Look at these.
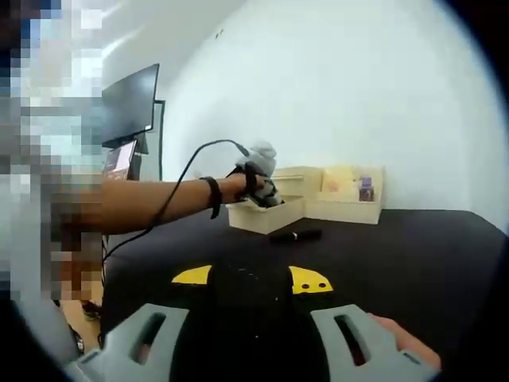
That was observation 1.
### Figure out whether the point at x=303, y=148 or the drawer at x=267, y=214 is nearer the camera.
I'd say the drawer at x=267, y=214.

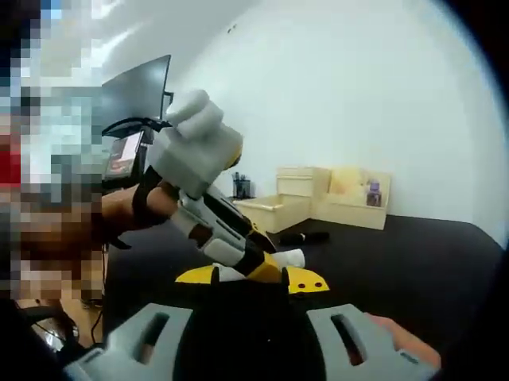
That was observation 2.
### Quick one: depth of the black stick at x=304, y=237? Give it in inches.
Depth: 11.3 in.

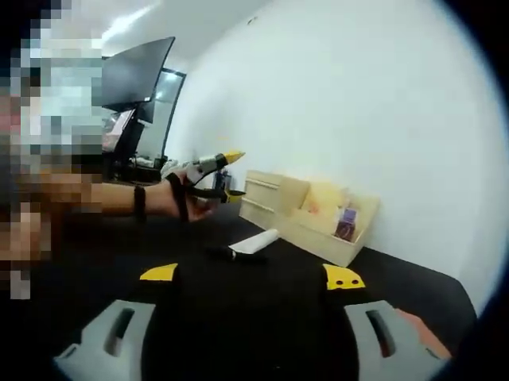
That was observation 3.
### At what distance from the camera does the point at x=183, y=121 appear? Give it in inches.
The depth is 67.4 in.

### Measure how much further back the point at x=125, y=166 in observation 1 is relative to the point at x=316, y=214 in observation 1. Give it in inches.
Looks like 6.7 in.

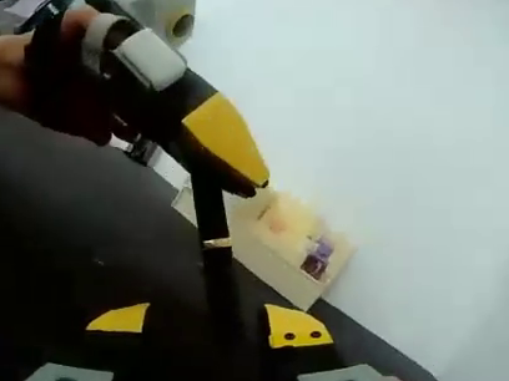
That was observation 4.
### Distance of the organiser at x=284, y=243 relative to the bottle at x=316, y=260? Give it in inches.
They're about 3.4 in apart.

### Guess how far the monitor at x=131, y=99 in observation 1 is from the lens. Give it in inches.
The camera is 22.7 in from the monitor at x=131, y=99 in observation 1.

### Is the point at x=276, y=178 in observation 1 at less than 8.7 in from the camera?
no

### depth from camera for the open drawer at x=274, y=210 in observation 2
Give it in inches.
The depth is 13.3 in.

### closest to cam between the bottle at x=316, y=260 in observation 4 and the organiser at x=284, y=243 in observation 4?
The bottle sits closer.

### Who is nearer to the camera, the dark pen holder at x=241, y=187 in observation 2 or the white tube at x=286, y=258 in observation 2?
Closer: the white tube

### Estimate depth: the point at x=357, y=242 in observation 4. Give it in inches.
Depth: 22.7 in.

